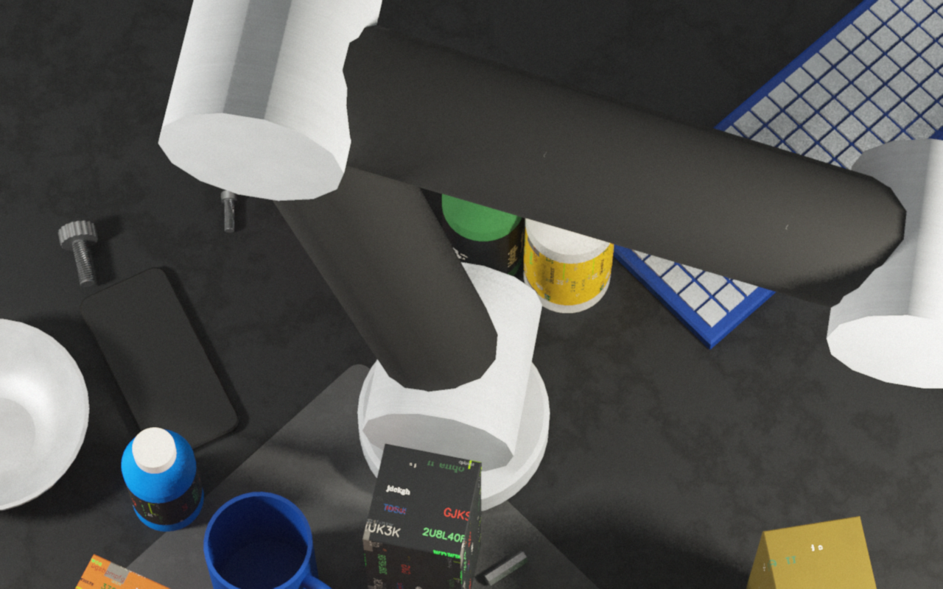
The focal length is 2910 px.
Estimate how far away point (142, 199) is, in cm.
226.6
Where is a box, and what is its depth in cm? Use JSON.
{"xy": [423, 521], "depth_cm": 197.2}
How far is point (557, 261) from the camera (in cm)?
214.2
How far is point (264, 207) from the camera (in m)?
2.264
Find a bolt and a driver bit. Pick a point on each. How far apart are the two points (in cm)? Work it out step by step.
Bolt: pixel (229, 209), depth ≈ 225.3 cm
Driver bit: pixel (505, 568), depth ≈ 213.9 cm
Gap across the image ≈ 34.2 cm
Depth gap = 225.3 − 213.9 = 11.4 cm
Distance = √(gap across the image² + depth gap²) = √(34.2² + 11.4²) = 36.0 cm
